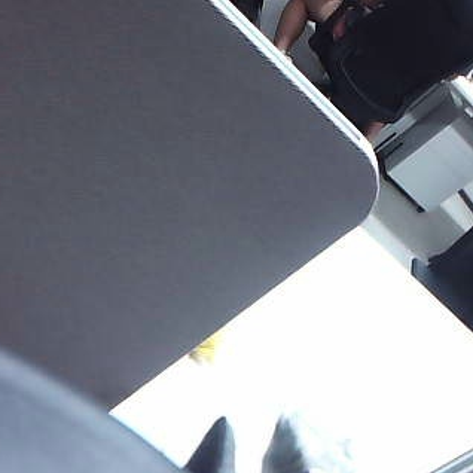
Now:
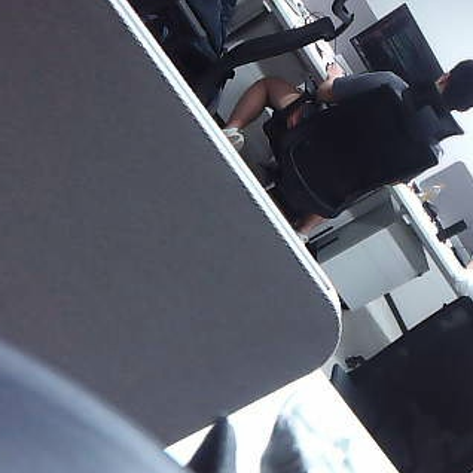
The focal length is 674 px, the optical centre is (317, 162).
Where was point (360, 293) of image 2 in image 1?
[434, 194]
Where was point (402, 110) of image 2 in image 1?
[449, 0]
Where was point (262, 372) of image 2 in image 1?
[306, 234]
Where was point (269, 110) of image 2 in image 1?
[312, 24]
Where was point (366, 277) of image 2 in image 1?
[437, 177]
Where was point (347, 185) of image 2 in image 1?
[403, 86]
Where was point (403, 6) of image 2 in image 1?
out of view
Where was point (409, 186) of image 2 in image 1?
[468, 78]
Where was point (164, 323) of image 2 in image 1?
[198, 199]
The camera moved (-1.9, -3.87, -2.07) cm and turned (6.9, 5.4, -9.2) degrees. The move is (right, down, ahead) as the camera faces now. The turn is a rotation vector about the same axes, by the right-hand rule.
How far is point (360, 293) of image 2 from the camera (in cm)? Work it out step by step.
In image 1: (434, 194)
Lens distortion: small
Without the rotation = (434, 194) rotated by (-6.9, -5.4, 9.2) degrees = (358, 288)
Shift in y = 288 − 293 = -5 px, too small to triangulate
Depth by eye ≈ 415.4 cm
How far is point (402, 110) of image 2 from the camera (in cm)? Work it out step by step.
In image 1: (449, 0)
Lens distortion: small
Without the rotation = (449, 0) rotated by (-6.9, -5.4, 9.2) degrees = (399, 103)
Shift in y = 103 − 110 = -7 px, too small to triangulate
Depth by eye ≈ 298.7 cm
